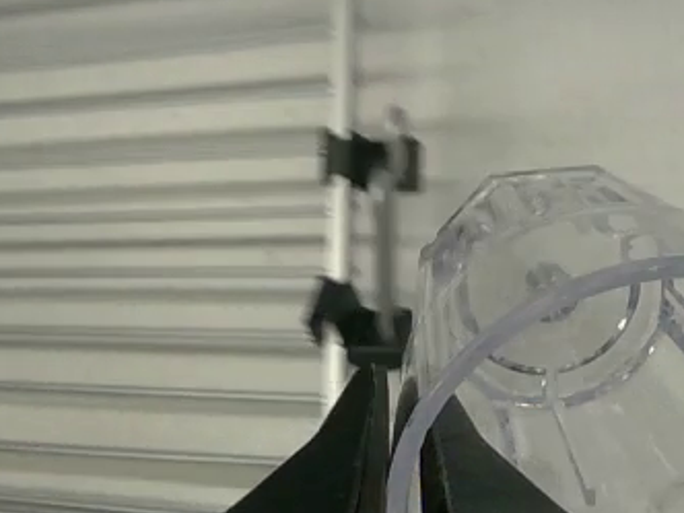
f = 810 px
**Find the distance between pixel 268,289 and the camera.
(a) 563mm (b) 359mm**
b

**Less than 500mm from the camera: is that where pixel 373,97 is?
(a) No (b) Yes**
b

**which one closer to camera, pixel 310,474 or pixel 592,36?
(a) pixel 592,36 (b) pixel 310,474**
b

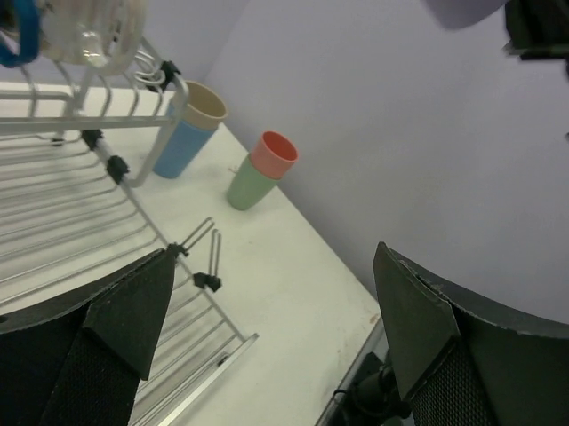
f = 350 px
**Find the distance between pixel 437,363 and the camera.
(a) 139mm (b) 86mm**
b

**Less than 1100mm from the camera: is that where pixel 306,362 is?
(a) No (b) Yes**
b

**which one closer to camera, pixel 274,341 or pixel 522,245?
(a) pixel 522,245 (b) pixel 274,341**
b

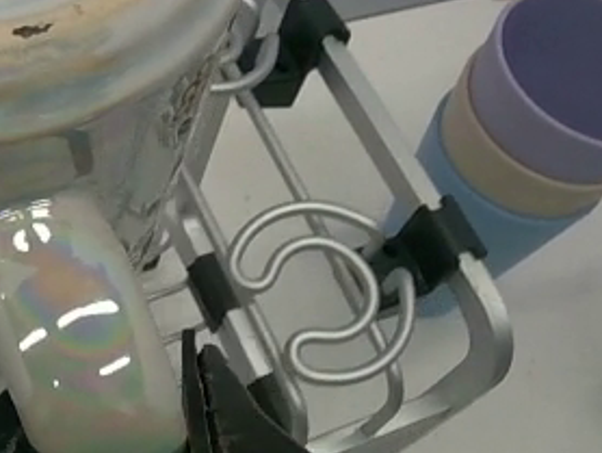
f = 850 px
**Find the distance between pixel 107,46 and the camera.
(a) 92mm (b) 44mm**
a

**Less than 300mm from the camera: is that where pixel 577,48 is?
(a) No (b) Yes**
a

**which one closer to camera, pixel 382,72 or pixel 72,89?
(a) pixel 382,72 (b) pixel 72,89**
b

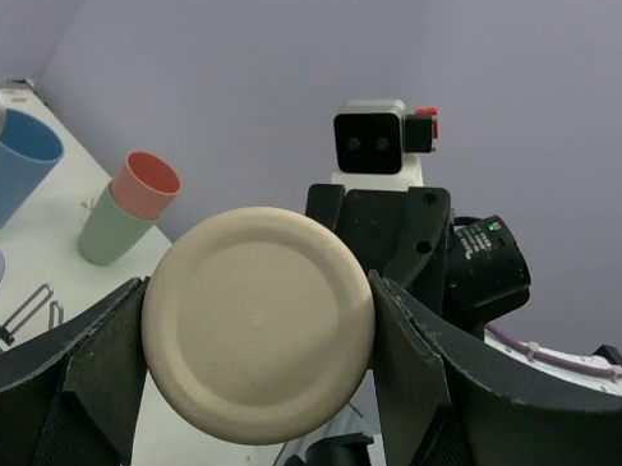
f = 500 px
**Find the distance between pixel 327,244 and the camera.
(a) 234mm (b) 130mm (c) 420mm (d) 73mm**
b

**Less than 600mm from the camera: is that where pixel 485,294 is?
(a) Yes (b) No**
a

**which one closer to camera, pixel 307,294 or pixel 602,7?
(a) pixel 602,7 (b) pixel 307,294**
b

